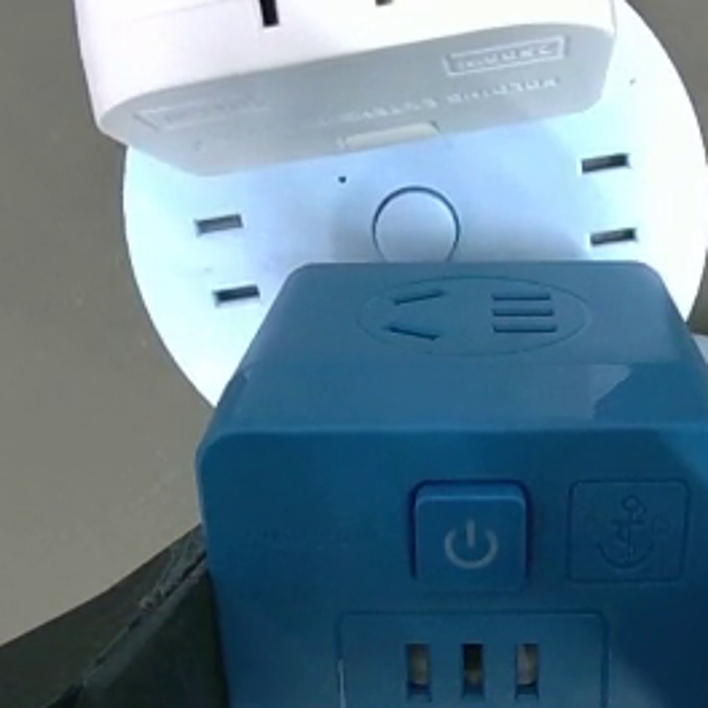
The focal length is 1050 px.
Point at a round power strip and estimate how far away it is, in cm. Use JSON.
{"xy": [604, 181], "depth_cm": 17.6}
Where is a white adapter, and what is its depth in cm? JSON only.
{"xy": [433, 12], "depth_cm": 11.6}
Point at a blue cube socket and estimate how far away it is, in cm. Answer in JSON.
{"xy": [473, 467], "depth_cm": 11.0}
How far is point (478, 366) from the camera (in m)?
0.123
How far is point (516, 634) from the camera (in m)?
0.117
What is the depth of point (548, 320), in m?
0.135
